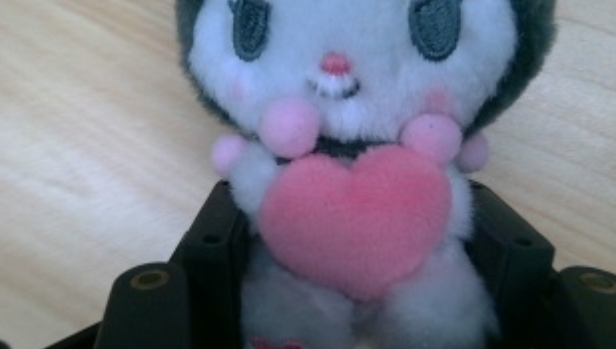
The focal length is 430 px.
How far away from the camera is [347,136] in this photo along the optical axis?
0.075 meters

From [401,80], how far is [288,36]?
2.0 cm

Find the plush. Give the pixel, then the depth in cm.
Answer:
(353, 152), 7.6 cm

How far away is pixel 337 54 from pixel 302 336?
4.7 cm

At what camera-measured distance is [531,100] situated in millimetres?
133

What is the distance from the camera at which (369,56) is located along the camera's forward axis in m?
0.071

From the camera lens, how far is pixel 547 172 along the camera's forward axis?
0.438 ft

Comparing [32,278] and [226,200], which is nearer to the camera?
[226,200]

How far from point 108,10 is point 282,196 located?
105 millimetres

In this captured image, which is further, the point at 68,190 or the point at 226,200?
the point at 68,190

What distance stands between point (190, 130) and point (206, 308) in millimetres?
76

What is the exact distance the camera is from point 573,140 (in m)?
0.133

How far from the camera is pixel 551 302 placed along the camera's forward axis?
0.229ft

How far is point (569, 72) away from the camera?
133mm

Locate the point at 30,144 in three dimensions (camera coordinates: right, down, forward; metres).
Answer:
(-0.090, -0.010, 0.141)

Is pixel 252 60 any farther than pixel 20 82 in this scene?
No

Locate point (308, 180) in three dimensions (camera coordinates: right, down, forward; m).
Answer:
(0.000, 0.001, 0.071)

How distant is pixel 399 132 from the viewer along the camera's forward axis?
75 mm
